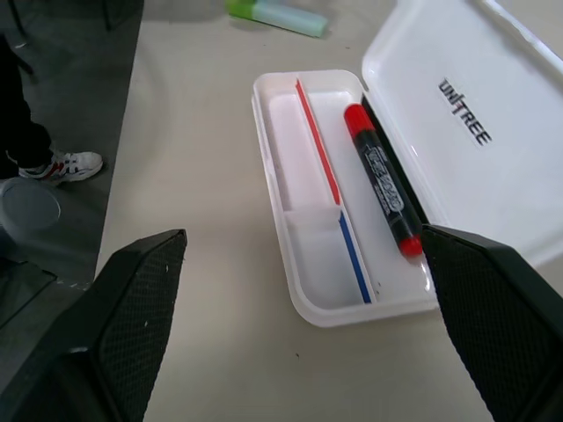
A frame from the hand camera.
Prompt: Work out how far the spot at pixel (444, 139) is from the camera's viewpoint.
Response: 203 mm from the camera.

Prompt: Work out how far the spot at pixel (35, 203) is from the camera's viewpoint.
Response: 354 mm from the camera.

Prompt: Work out how far the spot at pixel (274, 126) is from the camera's viewpoint.
Response: 268 mm from the camera.

Prompt: Work out how far the spot at pixel (144, 176) is from the camera's viewpoint.
Response: 242 mm from the camera.

Prompt: Work out how far the spot at pixel (478, 352) is from the camera's viewpoint.
Response: 73 mm from the camera.

